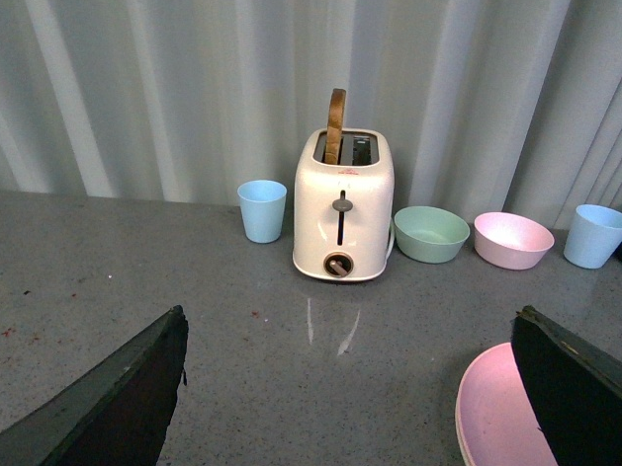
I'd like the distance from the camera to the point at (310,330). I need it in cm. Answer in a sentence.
From the viewpoint of this photo, the point at (310,330) is 48.0cm away.

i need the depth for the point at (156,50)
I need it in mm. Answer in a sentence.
The camera is separated from the point at (156,50) by 615mm.

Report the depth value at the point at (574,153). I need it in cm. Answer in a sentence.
In camera coordinates, the point at (574,153) has a depth of 62.2cm.

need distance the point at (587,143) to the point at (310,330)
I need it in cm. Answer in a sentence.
The distance separating the point at (587,143) and the point at (310,330) is roughly 52.3cm.

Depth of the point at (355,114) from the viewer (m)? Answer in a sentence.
Relative to the camera, the point at (355,114) sits at a depth of 0.656m.

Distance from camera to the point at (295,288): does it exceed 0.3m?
yes

